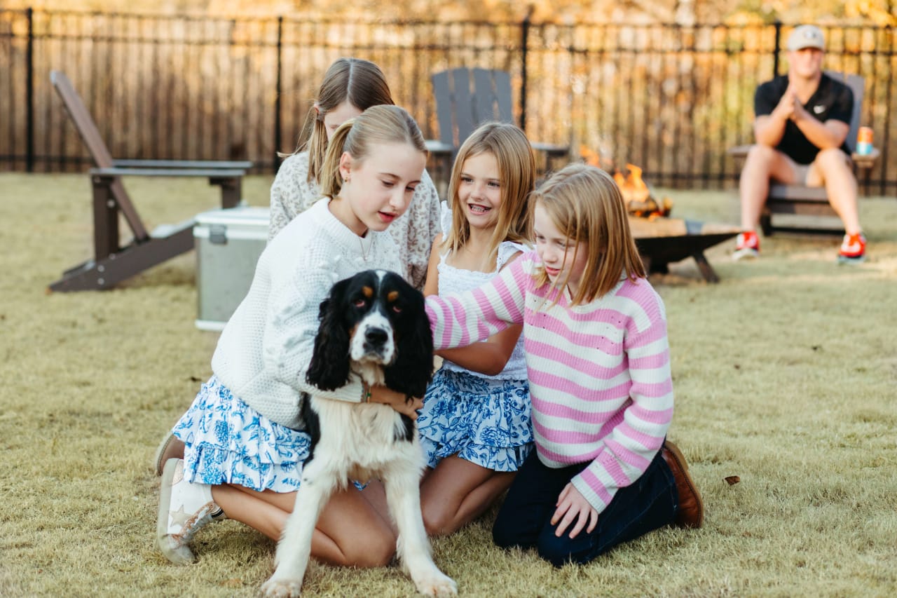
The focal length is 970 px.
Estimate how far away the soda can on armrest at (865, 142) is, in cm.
883.6
